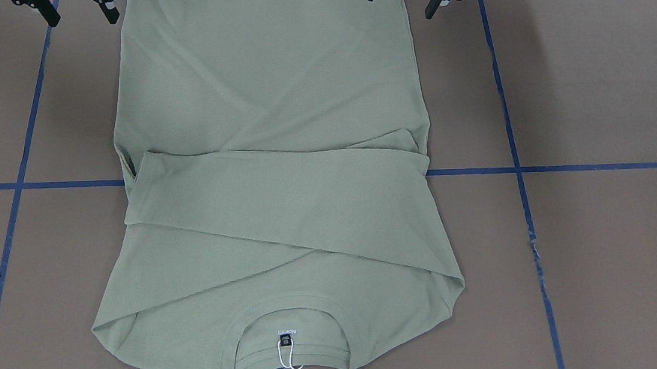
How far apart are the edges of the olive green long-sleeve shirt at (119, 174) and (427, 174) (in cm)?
48.3
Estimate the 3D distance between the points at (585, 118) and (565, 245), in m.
0.23
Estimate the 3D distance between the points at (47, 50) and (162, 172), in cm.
32.5
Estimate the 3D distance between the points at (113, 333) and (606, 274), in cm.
72.8
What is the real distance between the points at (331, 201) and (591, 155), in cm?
45.5
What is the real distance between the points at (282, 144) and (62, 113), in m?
0.37
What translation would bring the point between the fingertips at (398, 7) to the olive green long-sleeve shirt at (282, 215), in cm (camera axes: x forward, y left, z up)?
3.6, 17.3, -31.4
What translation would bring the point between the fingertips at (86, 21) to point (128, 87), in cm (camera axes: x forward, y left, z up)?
15.0, -0.8, -8.7
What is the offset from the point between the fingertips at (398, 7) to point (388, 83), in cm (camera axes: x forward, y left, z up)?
14.5, -0.6, -10.4
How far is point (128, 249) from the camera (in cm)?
76.1
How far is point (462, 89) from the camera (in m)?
0.92
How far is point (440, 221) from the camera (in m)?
0.79
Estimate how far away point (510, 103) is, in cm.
91.1
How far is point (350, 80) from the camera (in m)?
0.91
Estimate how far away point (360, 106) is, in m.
0.89
